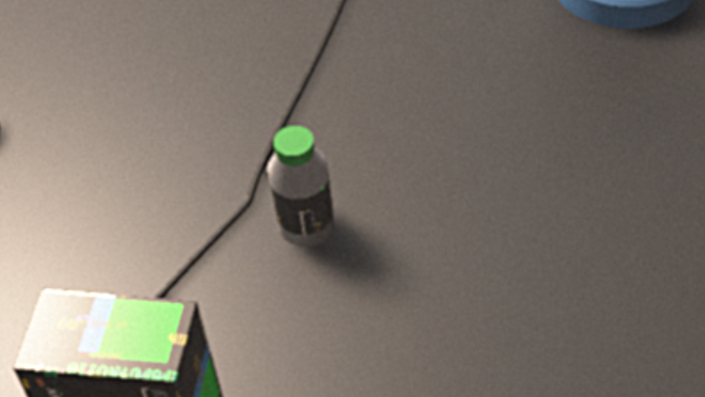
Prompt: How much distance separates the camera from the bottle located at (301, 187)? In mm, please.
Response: About 1069 mm

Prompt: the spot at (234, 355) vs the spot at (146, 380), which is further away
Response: The spot at (234, 355)

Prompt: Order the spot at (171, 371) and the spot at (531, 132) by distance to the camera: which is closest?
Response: The spot at (171, 371)

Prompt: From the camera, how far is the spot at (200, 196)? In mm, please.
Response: About 1167 mm

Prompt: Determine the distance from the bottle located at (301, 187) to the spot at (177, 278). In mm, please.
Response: About 128 mm

